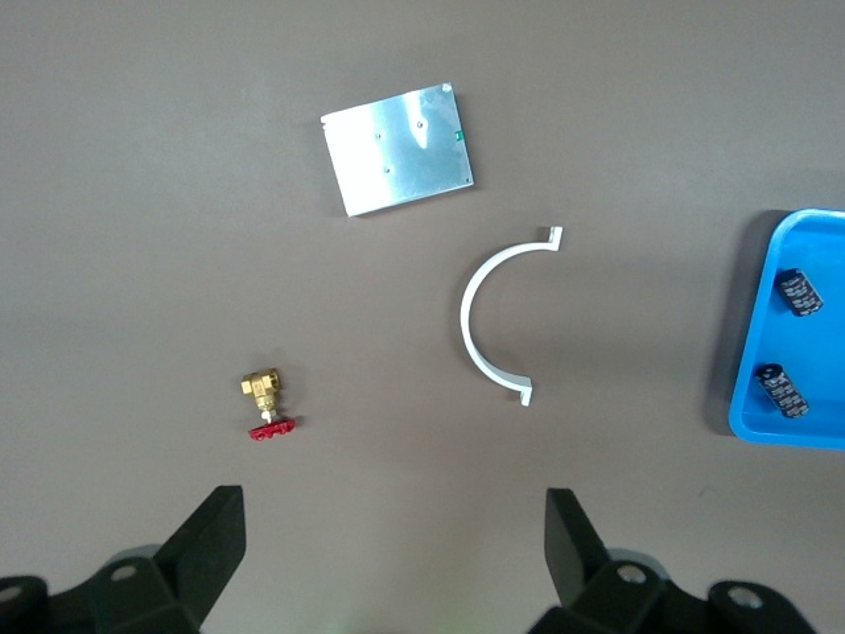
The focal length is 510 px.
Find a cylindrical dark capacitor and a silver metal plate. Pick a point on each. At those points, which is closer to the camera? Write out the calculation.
Cylindrical dark capacitor: pixel (779, 386), depth ≈ 57.1 cm
Silver metal plate: pixel (398, 148), depth ≈ 50.0 cm
Depths: 50.0 < 57.1
Answer: silver metal plate
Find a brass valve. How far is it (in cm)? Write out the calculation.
Pixel: (262, 383)
Opposite edges: (257, 373), (271, 420)
Span in pixels = √((271 − 257)² + (420 − 373)²) = 49 px
True span ≈ 5.6 cm
Distance = focal length × true span ÷ span in pixels = 510 × 5.6 ÷ 49 = 58.3 cm
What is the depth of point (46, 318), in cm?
57.1
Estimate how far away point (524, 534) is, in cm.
64.0
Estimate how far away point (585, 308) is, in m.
0.575
